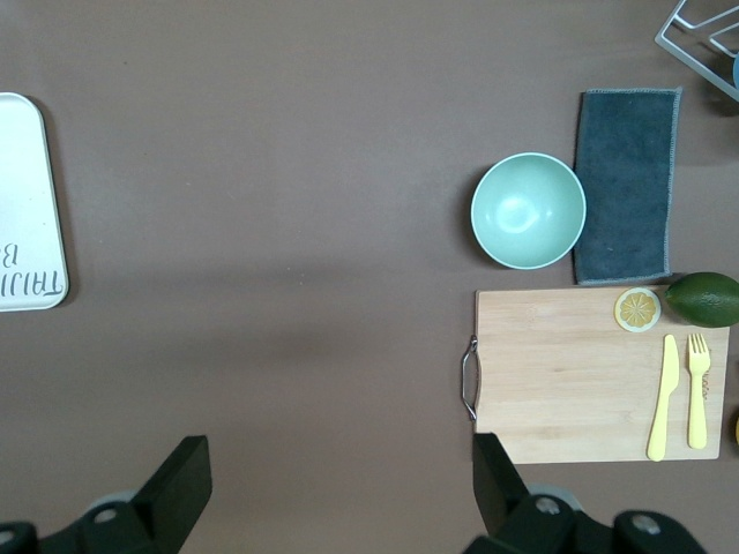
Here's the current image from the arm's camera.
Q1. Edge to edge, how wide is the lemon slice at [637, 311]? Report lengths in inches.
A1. 2.4 in

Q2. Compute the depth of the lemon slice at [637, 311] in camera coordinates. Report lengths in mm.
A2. 568 mm

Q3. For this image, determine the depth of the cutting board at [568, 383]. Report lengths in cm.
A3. 58.3 cm

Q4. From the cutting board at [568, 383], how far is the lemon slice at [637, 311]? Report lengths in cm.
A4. 12.8 cm

